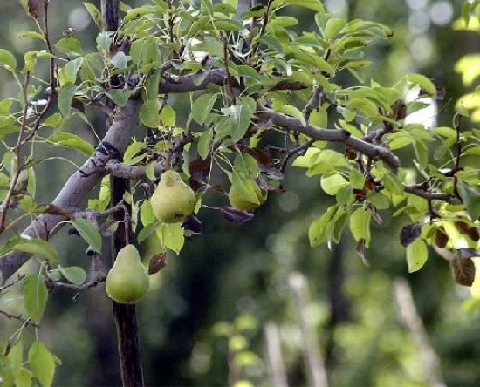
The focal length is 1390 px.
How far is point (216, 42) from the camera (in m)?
1.974
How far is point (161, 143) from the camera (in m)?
2.045
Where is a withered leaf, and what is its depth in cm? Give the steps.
Location: (236, 214)
Edge pixels: (220, 211), (251, 218)
Apparent size = √((251 - 220)² + (218 - 211)²) = 32 px
Actual size ≈ 4.8 cm
Distance = focal length · actual size / apparent size = 1390 · 4.8 / 32 = 208.5 cm
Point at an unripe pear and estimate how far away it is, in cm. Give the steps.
Location: (127, 277)
Edge pixels: (125, 302), (130, 245)
Apparent size = √((130 - 125)² + (302 - 245)²) = 57 px
Actual size ≈ 8.1 cm
Distance = focal length · actual size / apparent size = 1390 · 8.1 / 57 = 197.5 cm
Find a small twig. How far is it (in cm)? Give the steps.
Location: (457, 154)
Edge pixels: (456, 196), (458, 114)
Apparent size = √((458 - 456)² + (196 - 114)²) = 82 px
Actual size ≈ 13.0 cm
Distance = focal length · actual size / apparent size = 1390 · 13.0 / 82 = 220.4 cm
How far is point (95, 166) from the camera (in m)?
2.045
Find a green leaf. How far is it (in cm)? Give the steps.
Location: (35, 296)
Edge pixels: (33, 274), (36, 321)
Apparent size = √((36 - 33)² + (321 - 274)²) = 47 px
Actual size ≈ 6.1 cm
Distance = focal length · actual size / apparent size = 1390 · 6.1 / 47 = 180.4 cm
